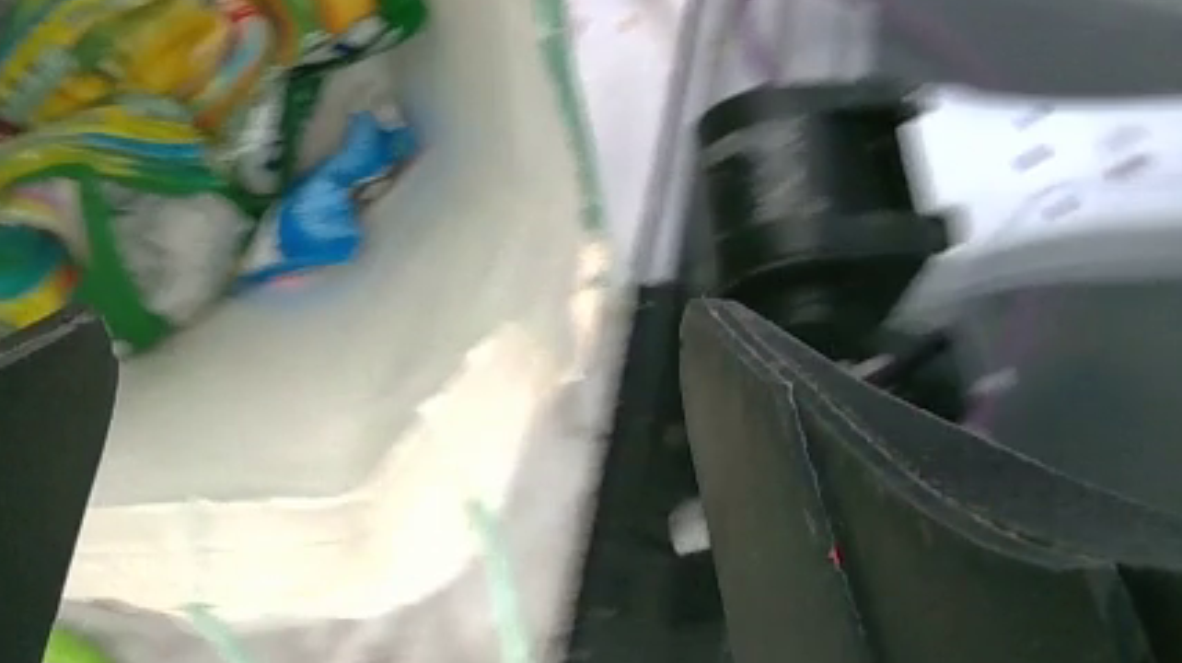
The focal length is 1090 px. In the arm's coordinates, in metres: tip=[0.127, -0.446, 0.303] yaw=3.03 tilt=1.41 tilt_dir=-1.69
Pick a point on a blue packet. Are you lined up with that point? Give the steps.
Blue packet: at (310, 230)
Spot straight below the gripper: (380, 549)
Gap right in the picture ~ -0.028 m
Gap up in the picture ~ 0.140 m
Picture right, in the arm's axes = (cos(yaw), sin(yaw)) = (cos(3.03), sin(3.03)) = (-0.994, 0.111)
Picture up, in the arm's axes = (-sin(yaw), cos(yaw)) = (-0.111, -0.994)
Move = gap right * picture right + gap up * picture up = -0.028 * (-0.994, 0.111) + 0.140 * (-0.111, -0.994) = (0.012, -0.142) m
Goal = tip + move = (0.127, -0.446) + (0.012, -0.142) = (0.139, -0.588) m
Distance to move = sqrt(0.012**2 + (-0.142)**2) = 0.143 m
Lined up (within 0.02 m)? 0.143 >= 0.02, so no
